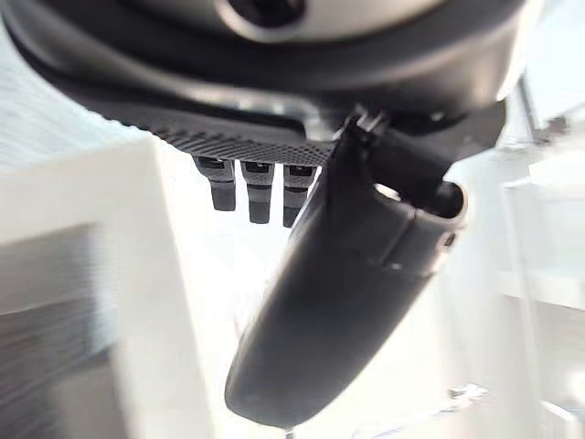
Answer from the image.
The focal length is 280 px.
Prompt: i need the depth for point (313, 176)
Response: 11.9 centimetres

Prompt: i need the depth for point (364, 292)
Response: 6.6 centimetres

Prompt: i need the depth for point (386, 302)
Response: 6.7 centimetres

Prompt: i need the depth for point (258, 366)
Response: 8.4 centimetres

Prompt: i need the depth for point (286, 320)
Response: 7.3 centimetres

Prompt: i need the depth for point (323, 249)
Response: 6.4 centimetres

